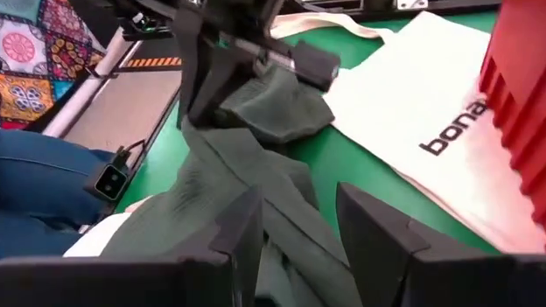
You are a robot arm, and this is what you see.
Report the depth value at pixel (x=388, y=152). I need it in m. Answer: 0.377 m
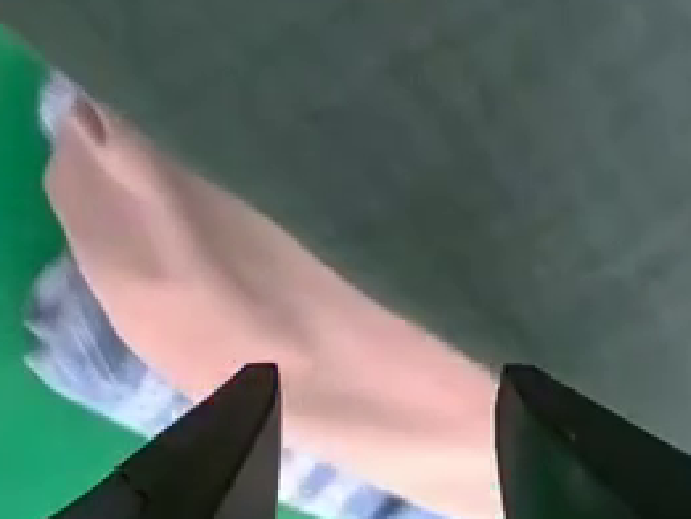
Report the depth value at pixel (x=72, y=456). I need it in m. Answer: 0.234 m
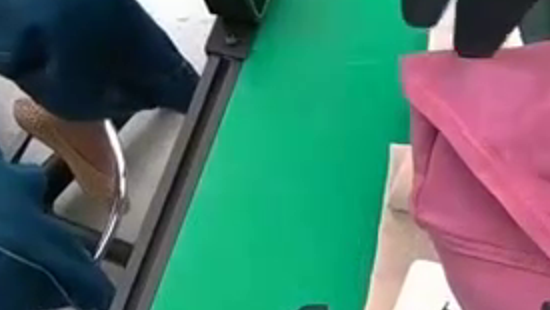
Report the depth value at pixel (x=47, y=79). I need it in m. Answer: 0.639 m
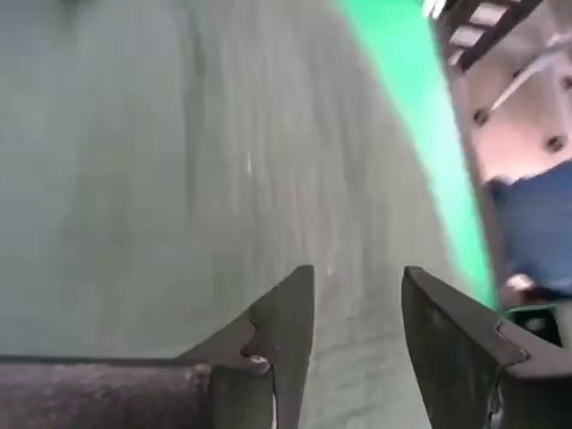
Report the depth value at pixel (x=564, y=184). I need it in m. Answer: 0.534 m
